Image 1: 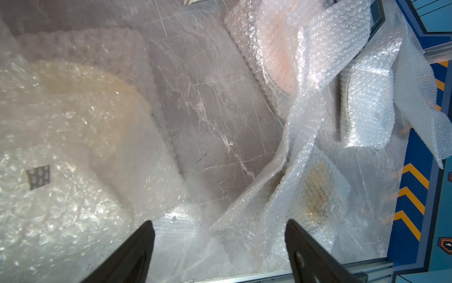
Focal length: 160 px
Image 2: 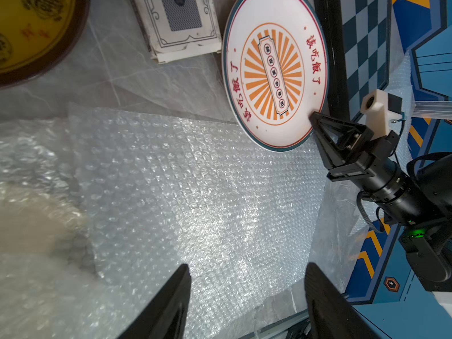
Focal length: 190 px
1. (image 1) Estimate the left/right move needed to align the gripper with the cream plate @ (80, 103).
10.6 cm to the left
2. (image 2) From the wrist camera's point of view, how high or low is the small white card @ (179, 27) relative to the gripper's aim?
11.1 cm up
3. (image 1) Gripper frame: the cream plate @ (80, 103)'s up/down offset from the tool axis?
5.7 cm up
